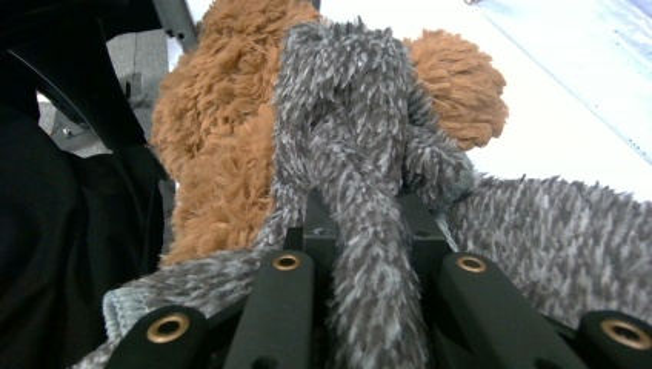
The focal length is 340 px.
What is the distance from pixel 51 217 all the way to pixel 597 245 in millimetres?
355

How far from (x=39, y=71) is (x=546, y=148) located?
56.3 cm

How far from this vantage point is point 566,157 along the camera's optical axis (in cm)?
22.6

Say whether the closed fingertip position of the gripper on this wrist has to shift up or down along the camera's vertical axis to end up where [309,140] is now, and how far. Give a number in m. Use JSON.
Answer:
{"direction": "up", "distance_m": 0.020}

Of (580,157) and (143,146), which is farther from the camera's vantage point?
(143,146)

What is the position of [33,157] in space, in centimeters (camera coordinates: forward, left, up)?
(30.5, 26.9, 2.5)

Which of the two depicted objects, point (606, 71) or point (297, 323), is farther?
point (606, 71)

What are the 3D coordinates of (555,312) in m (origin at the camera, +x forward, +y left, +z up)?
(0.086, -0.060, -0.033)

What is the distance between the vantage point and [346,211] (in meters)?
0.082

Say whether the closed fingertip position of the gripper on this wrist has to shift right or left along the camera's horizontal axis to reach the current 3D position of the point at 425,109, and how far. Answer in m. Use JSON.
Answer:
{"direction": "right", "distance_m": 0.030}

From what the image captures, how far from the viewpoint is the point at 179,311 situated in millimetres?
61

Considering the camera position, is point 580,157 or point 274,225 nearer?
point 274,225

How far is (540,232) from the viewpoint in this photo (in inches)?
3.85

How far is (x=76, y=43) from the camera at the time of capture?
406 mm

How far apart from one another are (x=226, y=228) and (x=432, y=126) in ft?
0.339

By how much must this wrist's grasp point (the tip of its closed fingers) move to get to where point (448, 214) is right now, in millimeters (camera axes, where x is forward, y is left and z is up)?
(2, -33, -4)

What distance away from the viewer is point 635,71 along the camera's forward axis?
25.3 cm

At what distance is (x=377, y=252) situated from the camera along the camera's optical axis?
7.4cm

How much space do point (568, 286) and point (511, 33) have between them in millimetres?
279

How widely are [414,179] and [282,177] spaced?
1.64 inches

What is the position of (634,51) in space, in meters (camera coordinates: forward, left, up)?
(0.262, -0.243, 0.105)

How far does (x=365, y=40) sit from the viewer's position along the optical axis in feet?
0.362

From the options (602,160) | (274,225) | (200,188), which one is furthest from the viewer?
(602,160)

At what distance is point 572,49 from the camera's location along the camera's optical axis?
273 mm

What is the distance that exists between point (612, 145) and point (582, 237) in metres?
0.185

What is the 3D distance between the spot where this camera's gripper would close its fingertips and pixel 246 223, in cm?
6.7

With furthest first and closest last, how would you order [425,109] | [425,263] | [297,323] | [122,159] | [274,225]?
[122,159]
[425,109]
[274,225]
[425,263]
[297,323]
